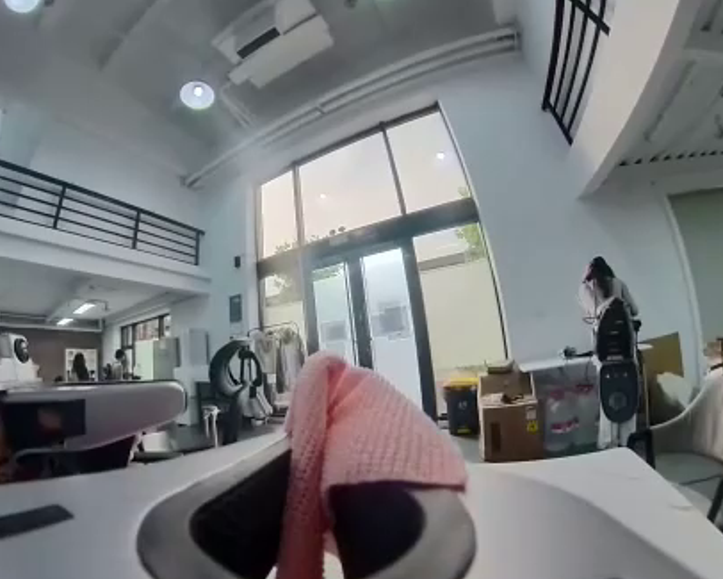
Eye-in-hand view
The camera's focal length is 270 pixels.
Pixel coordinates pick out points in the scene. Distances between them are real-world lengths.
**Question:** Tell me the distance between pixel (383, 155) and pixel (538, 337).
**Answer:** Best guess: 3.34 metres.

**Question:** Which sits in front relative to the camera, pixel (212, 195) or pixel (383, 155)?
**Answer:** Pixel (383, 155) is closer to the camera.

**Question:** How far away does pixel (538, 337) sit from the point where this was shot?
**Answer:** 2.72 metres, roughly.

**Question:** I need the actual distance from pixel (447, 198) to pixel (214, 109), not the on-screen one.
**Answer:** 4.41 metres or so.

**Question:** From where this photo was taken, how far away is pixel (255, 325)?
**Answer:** I'd say 4.11 metres.

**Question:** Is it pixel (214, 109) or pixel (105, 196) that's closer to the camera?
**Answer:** Pixel (105, 196), I think.

